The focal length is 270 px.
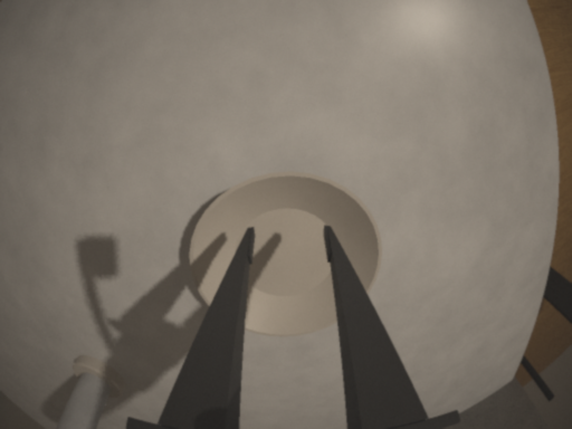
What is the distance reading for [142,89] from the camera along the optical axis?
0.555 feet

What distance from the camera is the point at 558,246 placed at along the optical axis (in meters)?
1.251

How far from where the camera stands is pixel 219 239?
0.677 ft

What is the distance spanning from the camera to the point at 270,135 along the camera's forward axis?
0.625 feet

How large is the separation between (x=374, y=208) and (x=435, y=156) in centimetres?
7.2

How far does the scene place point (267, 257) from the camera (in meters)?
0.224

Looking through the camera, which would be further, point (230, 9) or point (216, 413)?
point (230, 9)

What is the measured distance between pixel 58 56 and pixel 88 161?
10.7 cm

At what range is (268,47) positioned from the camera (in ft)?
0.544

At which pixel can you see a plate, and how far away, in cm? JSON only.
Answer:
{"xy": [285, 248], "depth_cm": 22.1}

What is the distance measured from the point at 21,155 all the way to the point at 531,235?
606mm

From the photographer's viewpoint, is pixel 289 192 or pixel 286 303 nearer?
pixel 289 192

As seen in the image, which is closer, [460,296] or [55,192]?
[55,192]

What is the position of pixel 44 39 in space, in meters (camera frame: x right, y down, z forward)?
(-0.225, -0.163, 0.135)

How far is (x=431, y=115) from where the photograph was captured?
7.45 inches

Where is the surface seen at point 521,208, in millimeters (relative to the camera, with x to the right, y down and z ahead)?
(278, -7, 229)

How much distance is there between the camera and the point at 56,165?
18.3cm

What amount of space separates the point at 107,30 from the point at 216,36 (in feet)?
0.318
